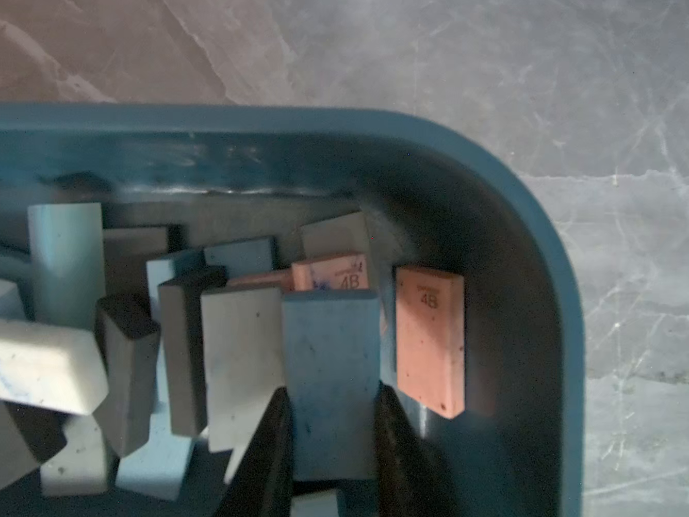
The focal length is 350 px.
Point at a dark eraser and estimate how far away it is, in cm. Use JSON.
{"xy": [128, 336], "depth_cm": 10.6}
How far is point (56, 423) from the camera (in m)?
0.121
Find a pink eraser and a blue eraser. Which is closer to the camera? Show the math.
Pink eraser: at (427, 289), depth ≈ 12.2 cm
Blue eraser: at (331, 321), depth ≈ 8.6 cm
Comparison: 8.6 < 12.2
Answer: blue eraser
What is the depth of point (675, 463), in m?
0.146
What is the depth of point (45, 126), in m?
0.073
